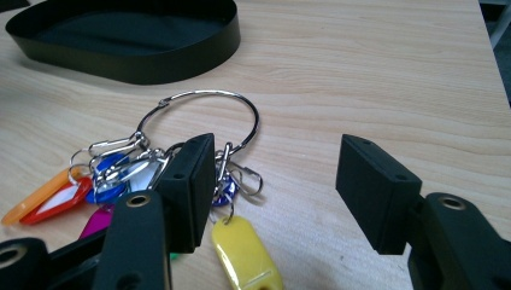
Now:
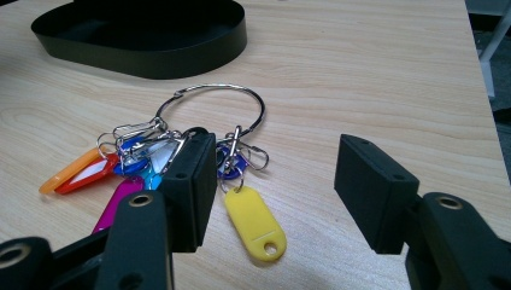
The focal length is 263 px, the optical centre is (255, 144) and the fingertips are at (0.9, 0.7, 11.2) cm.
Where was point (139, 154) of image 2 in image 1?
[114, 178]
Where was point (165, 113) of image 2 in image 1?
[148, 125]
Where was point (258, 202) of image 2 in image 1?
[251, 235]
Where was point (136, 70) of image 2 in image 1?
[120, 74]
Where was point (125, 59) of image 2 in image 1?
[107, 63]
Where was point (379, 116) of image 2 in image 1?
[386, 127]
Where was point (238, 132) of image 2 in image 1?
[228, 150]
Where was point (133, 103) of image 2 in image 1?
[115, 113]
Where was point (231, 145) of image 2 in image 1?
[221, 166]
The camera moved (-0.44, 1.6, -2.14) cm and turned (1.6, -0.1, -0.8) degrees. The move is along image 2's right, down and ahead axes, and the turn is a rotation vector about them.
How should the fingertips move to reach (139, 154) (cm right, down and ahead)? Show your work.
Same point in image 1: (114, 178)
Lens distortion: small
Without the rotation = (114, 178) rotated by (-1.6, 0.1, 0.8) degrees = (114, 183)
Disparity in y = 183 - 154 = 29 px
Pixels from centre = 183 - 144 = 39 px
Depth = (focal length * move down - pixels from centre * move ahead) / disparity = (263 * 1.6 - 39 * (-2.14)) / 29 = (420.8 - (-83.46)) / 29 = 504.26 / 29 = 17.4 cm
Right of the camera = (x - centre x) * depth / focal length = (139 - 255) * 17.4 / 263 = -7.7 cm
Down from the camera = (y - centre y) * depth / focal length = (154 - 144) * 17.4 / 263 = 0.7 cm
From the fingertips = (right, down, depth) - fingertips = (-7.7, 0.7, 17.4) - (0.9, 0.7, 11.2) = (-8.6, 0.0, 6.2) cm
Between the fingers? no
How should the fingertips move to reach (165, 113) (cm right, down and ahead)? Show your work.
Same point in image 1: (148, 125)
Lens distortion: small
Without the rotation = (148, 125) rotated by (-1.6, 0.1, 0.8) degrees = (149, 131)
Disparity in y = 131 - 113 = 18 px
Pixels from centre = 131 - 144 = -13 px
Depth = (focal length * move down - pixels from centre * move ahead) / disparity = (263 * 1.6 - (-13) * (-2.14)) / 18 = (420.8 - 27.82) / 18 = 392.98 / 18 = 21.8 cm
Right of the camera = (x - centre x) * depth / focal length = (165 - 255) * 21.8 / 263 = -7.5 cm
Down from the camera = (y - centre y) * depth / focal length = (113 - 144) * 21.8 / 263 = -2.6 cm
From the fingertips = (right, down, depth) - fingertips = (-7.5, -2.6, 21.8) - (0.9, 0.7, 11.2) = (-8.4, -3.3, 10.6) cm
Between the fingers? no
